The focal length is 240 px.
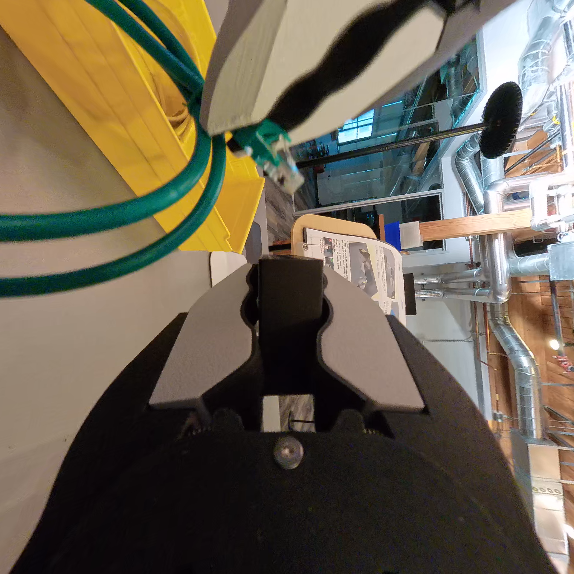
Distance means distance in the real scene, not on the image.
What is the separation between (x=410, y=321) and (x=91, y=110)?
4.952 metres

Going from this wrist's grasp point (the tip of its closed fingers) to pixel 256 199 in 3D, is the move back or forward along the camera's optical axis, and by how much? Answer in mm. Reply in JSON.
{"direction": "forward", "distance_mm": 289}

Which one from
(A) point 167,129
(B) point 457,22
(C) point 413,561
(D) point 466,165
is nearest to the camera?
(C) point 413,561

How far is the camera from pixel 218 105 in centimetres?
8.1

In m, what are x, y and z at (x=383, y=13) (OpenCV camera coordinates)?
(0.033, -0.092, 0.081)

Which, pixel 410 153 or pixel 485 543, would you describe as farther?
pixel 410 153

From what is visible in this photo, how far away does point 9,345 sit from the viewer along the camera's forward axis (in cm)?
18.3

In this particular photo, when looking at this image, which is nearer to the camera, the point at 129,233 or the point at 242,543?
the point at 242,543

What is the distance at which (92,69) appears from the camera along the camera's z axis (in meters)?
0.201

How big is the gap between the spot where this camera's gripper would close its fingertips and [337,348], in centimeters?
7.4

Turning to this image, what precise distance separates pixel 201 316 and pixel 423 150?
5.761m

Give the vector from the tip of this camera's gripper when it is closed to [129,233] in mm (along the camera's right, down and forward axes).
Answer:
(-192, -54, 149)

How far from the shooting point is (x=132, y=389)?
0.212 ft

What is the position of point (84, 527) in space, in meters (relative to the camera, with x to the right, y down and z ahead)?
(-0.033, 0.040, 0.040)

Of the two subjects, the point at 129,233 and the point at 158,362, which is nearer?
the point at 158,362

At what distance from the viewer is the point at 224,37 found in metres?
0.069

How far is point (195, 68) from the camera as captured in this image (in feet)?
0.328

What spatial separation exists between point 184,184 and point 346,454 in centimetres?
8.8

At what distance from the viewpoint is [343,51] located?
9.0 cm

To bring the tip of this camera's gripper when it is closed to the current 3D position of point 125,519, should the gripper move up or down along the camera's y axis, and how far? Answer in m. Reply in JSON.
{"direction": "down", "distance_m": 0.049}

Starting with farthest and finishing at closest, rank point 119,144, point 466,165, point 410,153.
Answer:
point 410,153
point 466,165
point 119,144

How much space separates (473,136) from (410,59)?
154.78 inches

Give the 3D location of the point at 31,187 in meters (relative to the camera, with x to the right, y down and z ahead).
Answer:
(-0.217, -0.084, 0.204)

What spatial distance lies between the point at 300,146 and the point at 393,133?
6.288ft

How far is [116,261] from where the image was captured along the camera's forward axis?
0.079 metres

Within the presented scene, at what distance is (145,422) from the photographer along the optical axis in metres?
0.057

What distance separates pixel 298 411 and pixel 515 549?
421.6 cm
